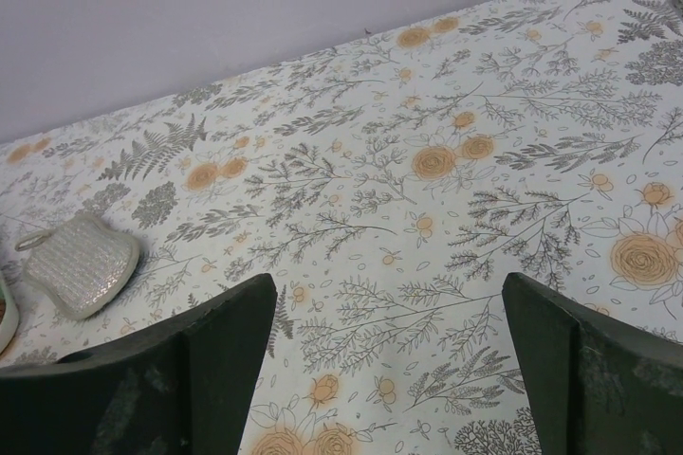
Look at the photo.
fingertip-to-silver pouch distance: 40.0 cm
